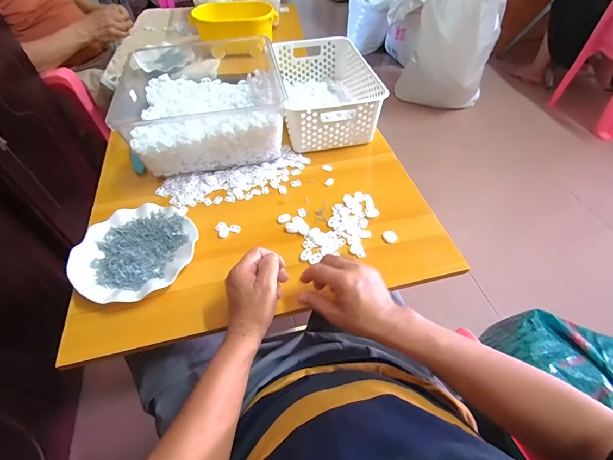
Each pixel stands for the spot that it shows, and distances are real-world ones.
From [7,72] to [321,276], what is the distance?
2.943 feet

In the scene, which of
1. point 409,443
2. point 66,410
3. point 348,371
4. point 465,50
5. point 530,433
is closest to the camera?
point 409,443

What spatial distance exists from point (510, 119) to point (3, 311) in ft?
6.694

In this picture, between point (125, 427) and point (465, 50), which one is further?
point (465, 50)

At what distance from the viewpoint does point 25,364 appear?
0.703 meters

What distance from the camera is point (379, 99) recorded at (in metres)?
0.621

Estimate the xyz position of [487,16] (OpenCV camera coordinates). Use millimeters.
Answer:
(719, -848, 1294)

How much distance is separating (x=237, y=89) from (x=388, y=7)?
1585mm

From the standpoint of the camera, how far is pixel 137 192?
25.56 inches

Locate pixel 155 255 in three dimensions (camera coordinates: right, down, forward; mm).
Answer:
(-242, 40, 522)

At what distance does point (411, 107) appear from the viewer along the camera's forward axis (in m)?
1.719

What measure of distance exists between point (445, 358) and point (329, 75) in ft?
2.405

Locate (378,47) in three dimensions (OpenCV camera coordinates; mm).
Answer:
(456, -1155, 2066)

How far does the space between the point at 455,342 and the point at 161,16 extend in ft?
4.775

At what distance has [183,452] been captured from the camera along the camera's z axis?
0.312 metres

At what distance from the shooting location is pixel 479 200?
5.008ft

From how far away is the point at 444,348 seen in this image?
367 millimetres

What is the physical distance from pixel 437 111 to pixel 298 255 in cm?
152.9

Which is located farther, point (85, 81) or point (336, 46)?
point (85, 81)

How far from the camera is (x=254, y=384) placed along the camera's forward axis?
446 millimetres

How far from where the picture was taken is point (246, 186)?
62.8cm

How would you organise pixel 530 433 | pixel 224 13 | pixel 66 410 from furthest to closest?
1. pixel 224 13
2. pixel 66 410
3. pixel 530 433

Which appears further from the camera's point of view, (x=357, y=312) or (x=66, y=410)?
(x=66, y=410)
